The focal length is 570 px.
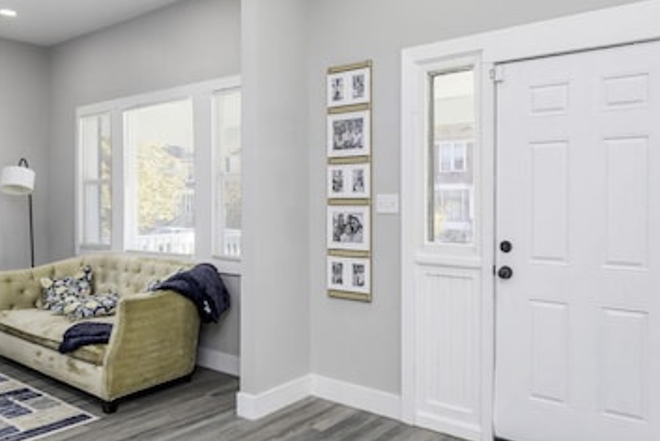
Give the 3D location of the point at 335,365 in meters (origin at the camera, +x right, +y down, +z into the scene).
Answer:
(0.04, 0.96, 3.85)

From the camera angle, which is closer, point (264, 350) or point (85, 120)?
point (264, 350)

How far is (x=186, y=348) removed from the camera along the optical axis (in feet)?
13.8

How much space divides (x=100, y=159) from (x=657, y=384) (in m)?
5.25

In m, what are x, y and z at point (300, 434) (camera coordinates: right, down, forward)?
(-0.17, 1.23, 3.34)

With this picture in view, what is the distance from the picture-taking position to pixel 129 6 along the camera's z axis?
16.4 ft

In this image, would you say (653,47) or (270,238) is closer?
(653,47)

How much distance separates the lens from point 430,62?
3.33 metres

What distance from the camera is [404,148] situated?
11.2ft

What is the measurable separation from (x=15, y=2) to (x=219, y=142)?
2195 mm

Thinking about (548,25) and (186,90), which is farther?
(186,90)

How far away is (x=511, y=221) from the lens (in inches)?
120

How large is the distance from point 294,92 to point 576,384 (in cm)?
240

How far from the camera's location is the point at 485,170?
123 inches

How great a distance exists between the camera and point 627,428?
9.02 ft

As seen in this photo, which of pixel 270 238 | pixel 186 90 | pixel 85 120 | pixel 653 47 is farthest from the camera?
pixel 85 120

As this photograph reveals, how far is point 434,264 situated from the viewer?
11.0 feet

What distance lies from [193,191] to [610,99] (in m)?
3.30

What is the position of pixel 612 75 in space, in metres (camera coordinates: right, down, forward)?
(1.36, -0.70, 2.72)

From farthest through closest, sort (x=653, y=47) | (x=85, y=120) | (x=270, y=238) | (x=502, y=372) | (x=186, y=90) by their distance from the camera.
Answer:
1. (x=85, y=120)
2. (x=186, y=90)
3. (x=270, y=238)
4. (x=502, y=372)
5. (x=653, y=47)

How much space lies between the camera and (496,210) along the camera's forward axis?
3104mm

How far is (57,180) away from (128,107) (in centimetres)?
160

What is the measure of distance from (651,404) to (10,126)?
629cm
